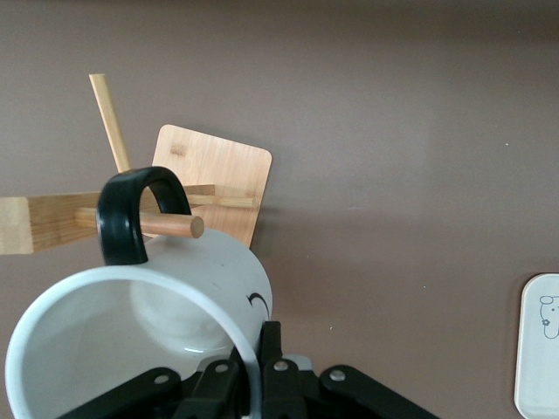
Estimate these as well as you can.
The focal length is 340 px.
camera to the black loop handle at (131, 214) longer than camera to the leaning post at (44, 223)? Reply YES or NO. NO
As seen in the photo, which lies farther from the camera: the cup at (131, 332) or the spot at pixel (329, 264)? the spot at pixel (329, 264)
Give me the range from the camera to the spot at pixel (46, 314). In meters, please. approximately 0.127 m
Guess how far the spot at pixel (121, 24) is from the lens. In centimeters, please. approximately 46.2 cm
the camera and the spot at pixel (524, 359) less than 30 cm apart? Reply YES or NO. NO
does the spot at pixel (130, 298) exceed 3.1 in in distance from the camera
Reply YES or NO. YES
